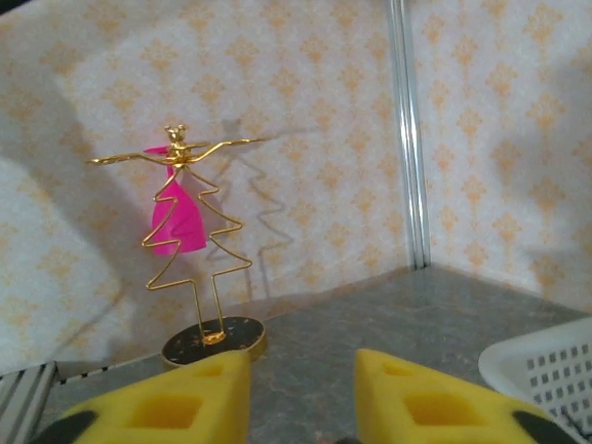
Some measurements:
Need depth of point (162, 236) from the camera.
633 millimetres.
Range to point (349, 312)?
672 millimetres.
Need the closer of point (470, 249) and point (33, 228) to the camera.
Point (33, 228).
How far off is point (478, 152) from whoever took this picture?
707 millimetres.
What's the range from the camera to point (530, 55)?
583 millimetres.
